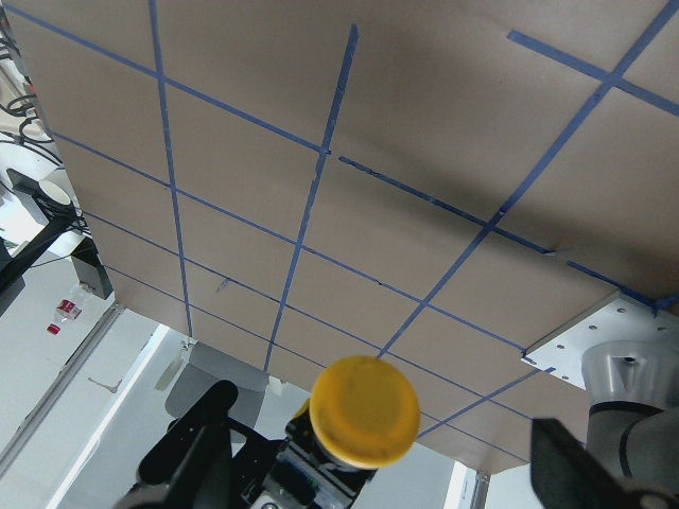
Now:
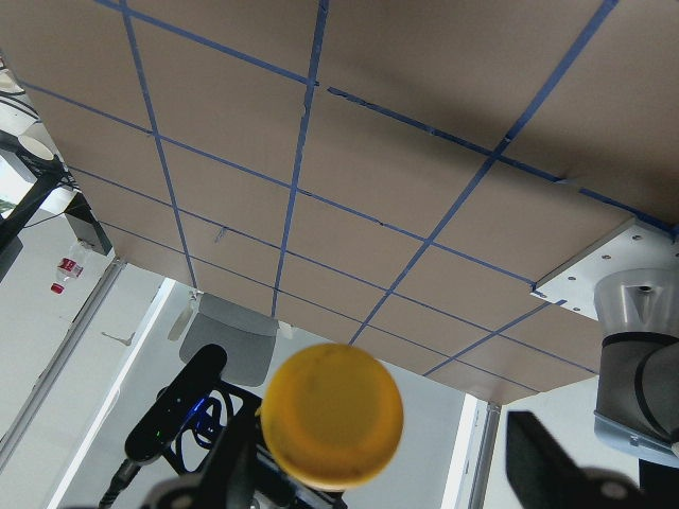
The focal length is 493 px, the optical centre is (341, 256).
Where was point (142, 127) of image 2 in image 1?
[161, 180]
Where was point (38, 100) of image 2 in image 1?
[64, 149]
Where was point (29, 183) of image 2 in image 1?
[40, 225]
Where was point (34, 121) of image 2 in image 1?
[56, 167]
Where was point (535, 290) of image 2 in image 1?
[525, 356]
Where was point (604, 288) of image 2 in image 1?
[591, 358]
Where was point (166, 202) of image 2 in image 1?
[173, 250]
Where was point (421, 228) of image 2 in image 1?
[418, 290]
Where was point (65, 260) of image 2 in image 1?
[64, 301]
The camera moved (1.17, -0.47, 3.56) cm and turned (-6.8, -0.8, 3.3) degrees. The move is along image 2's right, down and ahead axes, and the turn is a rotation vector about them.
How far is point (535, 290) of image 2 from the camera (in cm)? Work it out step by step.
In image 1: (525, 356)
Lens distortion: small
With the camera's turn undone = (525, 356) rotated by (6.8, 0.8, -3.3) degrees = (534, 286)
Parallax in y = 286 − 290 = -4 px, too small to triangulate
Estimated depth ≈ 81.1 cm
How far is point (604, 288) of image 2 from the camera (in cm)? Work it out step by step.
In image 1: (591, 358)
Lens distortion: small
With the camera's turn undone = (591, 358) rotated by (6.8, 0.8, -3.3) degrees = (599, 284)
Parallax in x = 599 − 604 = -5 px, too small to triangulate
Estimated depth ≈ 69.8 cm
